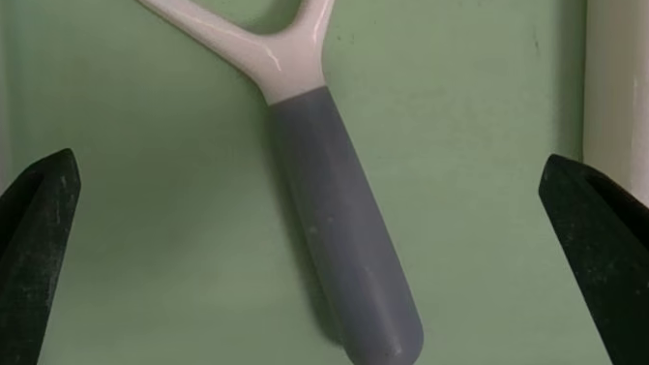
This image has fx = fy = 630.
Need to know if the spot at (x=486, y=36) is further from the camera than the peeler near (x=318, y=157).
Yes
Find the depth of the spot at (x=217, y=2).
~6.8 inches
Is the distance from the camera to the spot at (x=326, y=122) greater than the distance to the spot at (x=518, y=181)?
No
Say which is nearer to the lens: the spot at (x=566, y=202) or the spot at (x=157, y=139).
The spot at (x=566, y=202)
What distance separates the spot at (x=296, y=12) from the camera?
~7.1 inches
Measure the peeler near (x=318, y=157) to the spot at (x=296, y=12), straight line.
~1.7 inches
